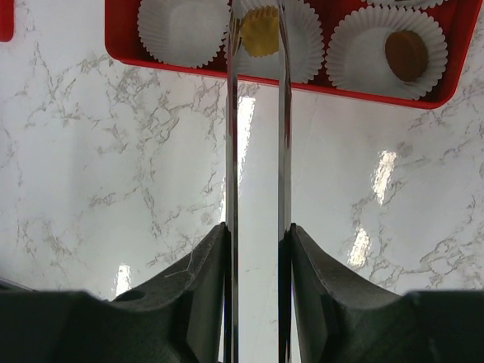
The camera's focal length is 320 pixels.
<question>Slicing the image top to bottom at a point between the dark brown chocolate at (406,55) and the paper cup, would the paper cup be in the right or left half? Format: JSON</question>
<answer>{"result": "left"}</answer>
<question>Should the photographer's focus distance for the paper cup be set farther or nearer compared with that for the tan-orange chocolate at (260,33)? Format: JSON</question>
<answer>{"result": "farther"}</answer>
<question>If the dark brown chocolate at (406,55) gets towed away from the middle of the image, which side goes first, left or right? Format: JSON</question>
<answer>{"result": "right"}</answer>
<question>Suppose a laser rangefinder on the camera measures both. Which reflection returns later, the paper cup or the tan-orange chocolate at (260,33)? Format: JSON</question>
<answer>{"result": "the paper cup"}</answer>
